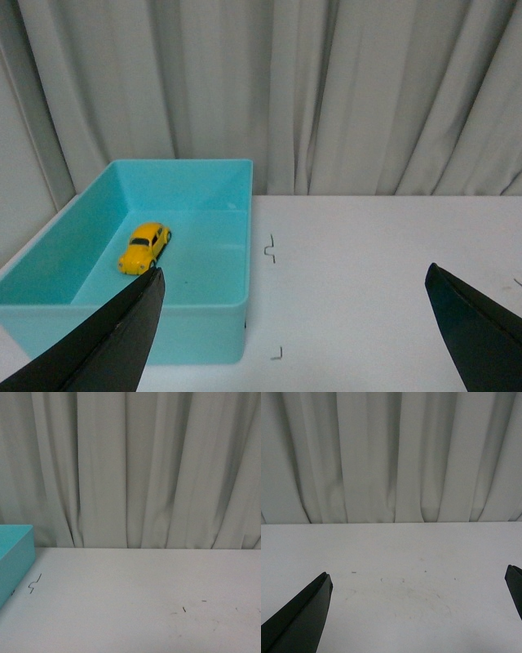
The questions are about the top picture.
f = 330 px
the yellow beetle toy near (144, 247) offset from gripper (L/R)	16.7 cm to the left.
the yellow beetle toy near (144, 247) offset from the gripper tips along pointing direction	27.5 cm.
